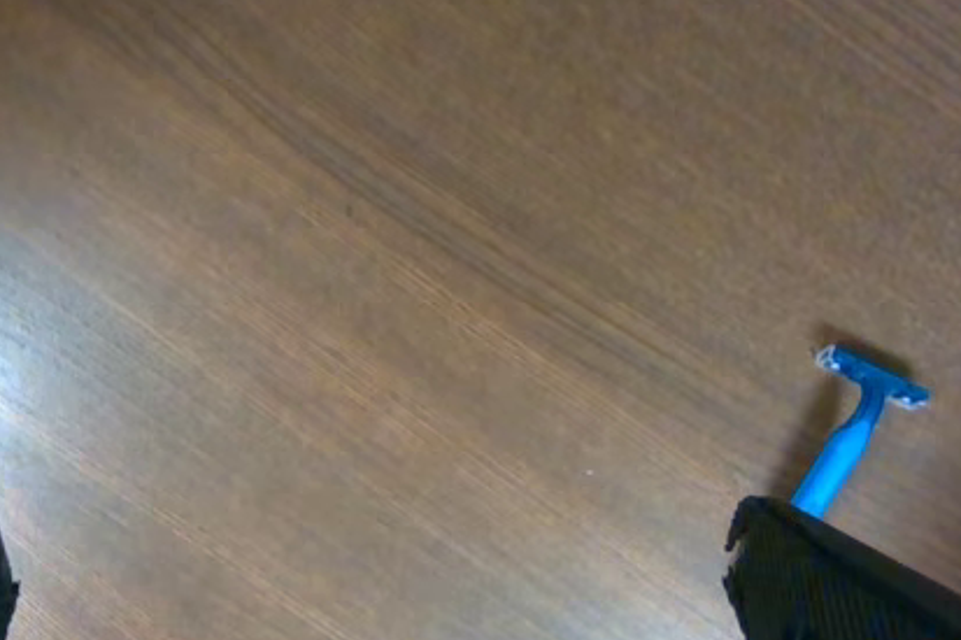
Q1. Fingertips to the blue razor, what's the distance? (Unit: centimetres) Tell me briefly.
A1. The gap from the gripper tips to the blue razor is around 29.8cm.

